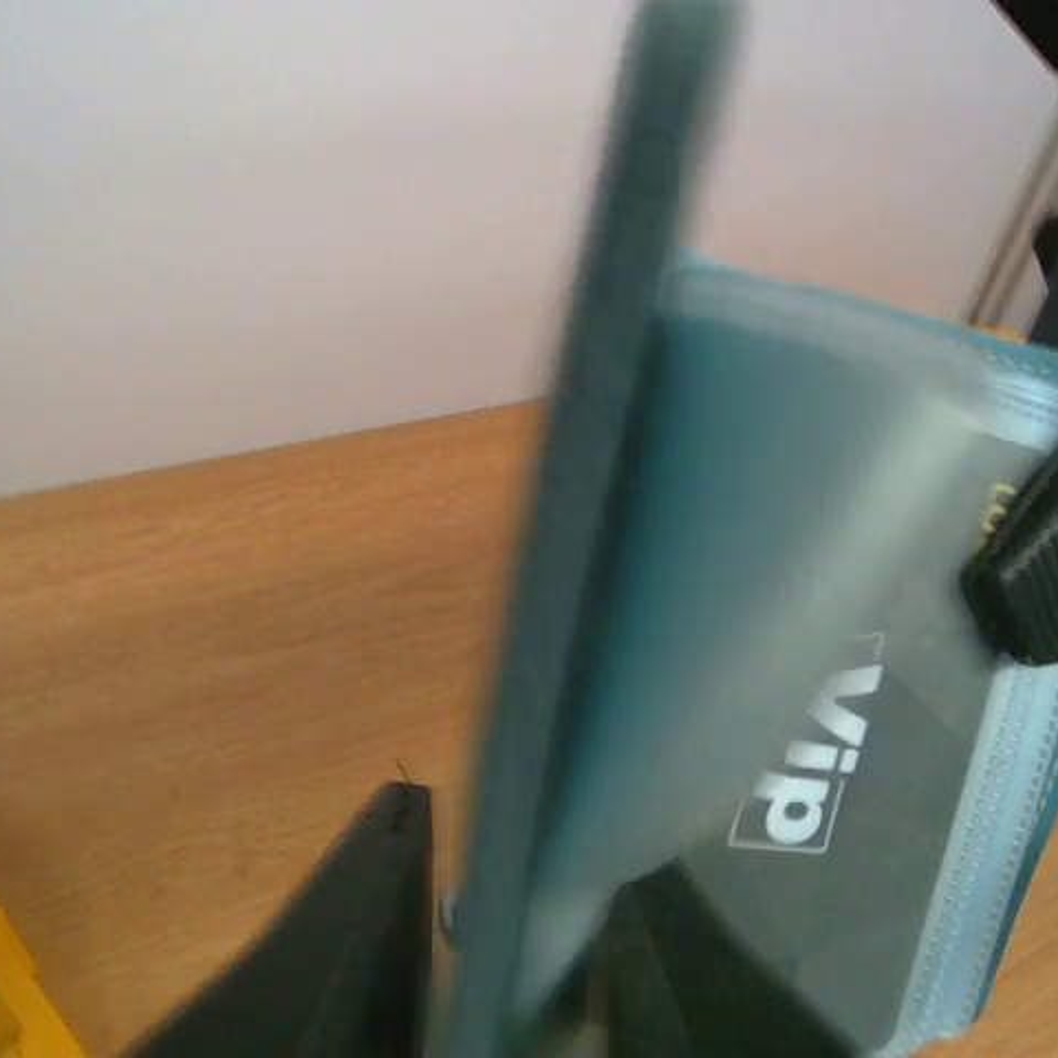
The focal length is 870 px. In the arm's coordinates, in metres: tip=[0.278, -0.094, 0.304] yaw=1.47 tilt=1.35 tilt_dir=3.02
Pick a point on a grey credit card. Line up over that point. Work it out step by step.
Grey credit card: pixel (915, 662)
Where the gripper would land: (501, 828)
Error right in the image ≈ 0.054 m
Error up in the image ≈ 0.024 m
Image right, in the arm's axes = (cos(yaw), sin(yaw)) = (cos(1.47), sin(1.47)) = (0.101, 0.995)
Image up, in the arm's axes = (-sin(yaw), cos(yaw)) = (-0.995, 0.101)
Move = error right · image right + error up · image up = 0.054 · (0.101, 0.995) + 0.024 · (-0.995, 0.101) = (-0.018, 0.056) m
New position = tip + move = (0.278, -0.094) + (-0.018, 0.056) = (0.260, -0.038) m
Distance to move = √((-0.018)² + 0.056²) = 0.059 m
Lined up already (within 0.02 m)? 0.059 ≥ 0.02, so no
